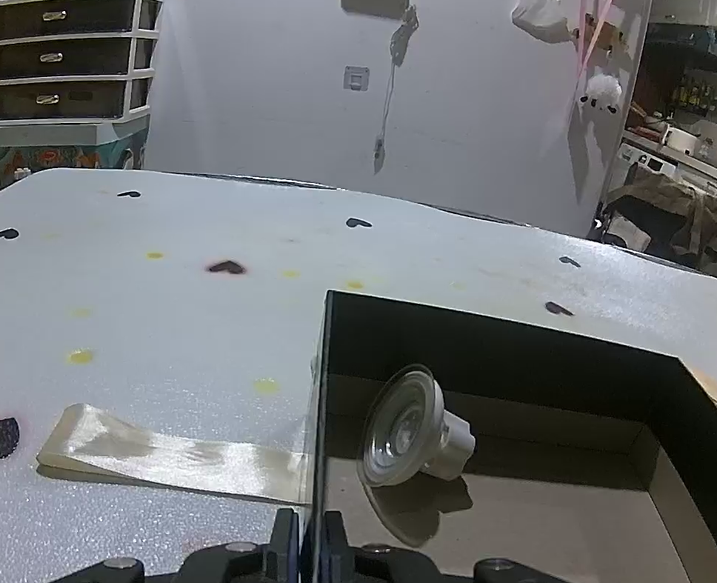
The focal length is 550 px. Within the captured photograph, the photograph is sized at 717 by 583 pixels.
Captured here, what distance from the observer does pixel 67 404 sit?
0.796 feet

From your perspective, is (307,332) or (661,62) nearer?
(307,332)

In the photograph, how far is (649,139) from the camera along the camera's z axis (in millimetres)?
2740

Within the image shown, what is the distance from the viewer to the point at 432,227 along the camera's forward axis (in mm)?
620

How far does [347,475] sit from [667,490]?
0.17 meters

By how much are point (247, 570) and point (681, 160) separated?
3010 mm

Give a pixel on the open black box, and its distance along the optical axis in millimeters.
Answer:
[496, 329], 259 millimeters

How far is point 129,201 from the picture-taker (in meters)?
0.55

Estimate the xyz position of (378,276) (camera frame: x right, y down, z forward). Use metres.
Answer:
(0.016, -0.012, 0.462)

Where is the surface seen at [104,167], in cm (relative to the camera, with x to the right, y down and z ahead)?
(-48.5, -25.9, 98.6)

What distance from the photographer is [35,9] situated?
88.0 cm

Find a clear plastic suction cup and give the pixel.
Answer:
(408, 427)

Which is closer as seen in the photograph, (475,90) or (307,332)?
(307,332)

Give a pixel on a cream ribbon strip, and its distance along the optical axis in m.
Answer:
(172,458), 0.224 m

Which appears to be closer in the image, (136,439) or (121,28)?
(136,439)

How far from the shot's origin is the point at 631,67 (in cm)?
117.8

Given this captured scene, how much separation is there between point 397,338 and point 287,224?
310 mm

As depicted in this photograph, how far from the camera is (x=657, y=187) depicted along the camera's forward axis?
122.6cm

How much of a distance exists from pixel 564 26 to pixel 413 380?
1.23 meters

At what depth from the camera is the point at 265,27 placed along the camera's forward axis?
1.15m
